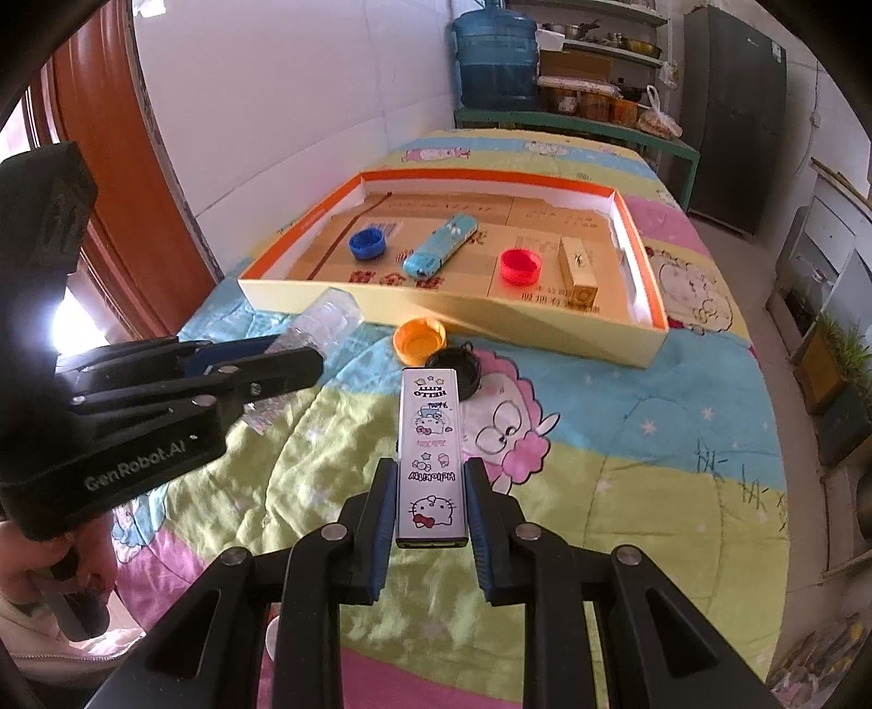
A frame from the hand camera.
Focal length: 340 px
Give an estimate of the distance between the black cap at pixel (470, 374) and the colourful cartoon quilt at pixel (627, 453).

~9.5 cm

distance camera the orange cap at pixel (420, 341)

~19.9 cm

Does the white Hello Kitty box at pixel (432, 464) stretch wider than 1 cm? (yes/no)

yes

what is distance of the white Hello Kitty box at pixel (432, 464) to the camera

~12.1 cm

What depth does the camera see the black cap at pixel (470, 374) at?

~17.7 cm

